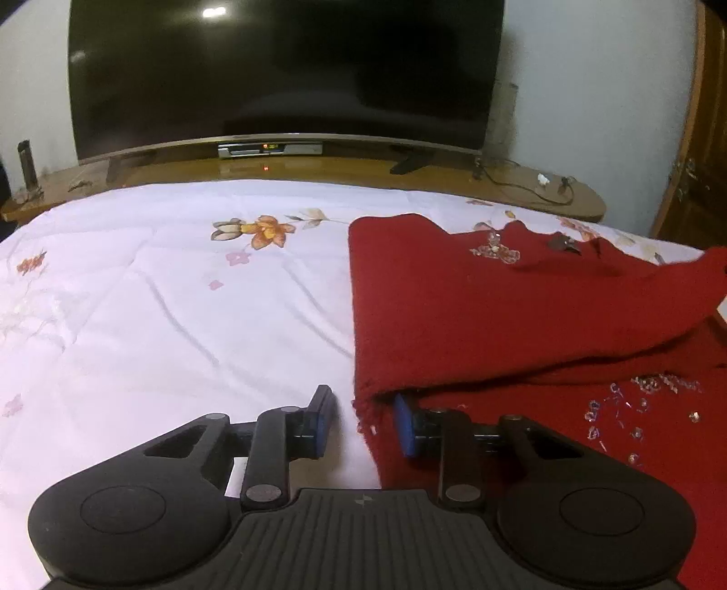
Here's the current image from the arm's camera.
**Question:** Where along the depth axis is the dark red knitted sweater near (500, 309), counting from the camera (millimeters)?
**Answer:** 183

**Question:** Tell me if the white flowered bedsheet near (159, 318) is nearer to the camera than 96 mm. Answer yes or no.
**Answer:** No

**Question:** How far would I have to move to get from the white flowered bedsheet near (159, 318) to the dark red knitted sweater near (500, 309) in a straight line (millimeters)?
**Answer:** 202

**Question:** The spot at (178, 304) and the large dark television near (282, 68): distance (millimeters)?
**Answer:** 693

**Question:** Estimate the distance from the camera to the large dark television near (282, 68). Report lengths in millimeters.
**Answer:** 607

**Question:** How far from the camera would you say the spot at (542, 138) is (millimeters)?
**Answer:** 920

